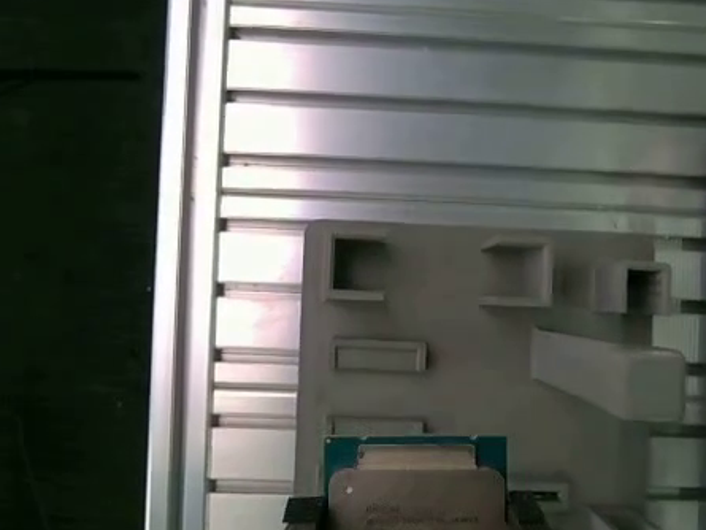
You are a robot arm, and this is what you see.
From this vantage point, how far off is the spot at (246,135) in mm? Roughly is fine. Leave out the unit. 393
How far does the spot at (576,84) lie from the point of view of this shot in mm? Roughly is fine. Leave out the unit. 397
So is the grey holder block seen at (506,340) further from the camera than 240 mm, would you say? (Y/N) Y
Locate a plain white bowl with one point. not found
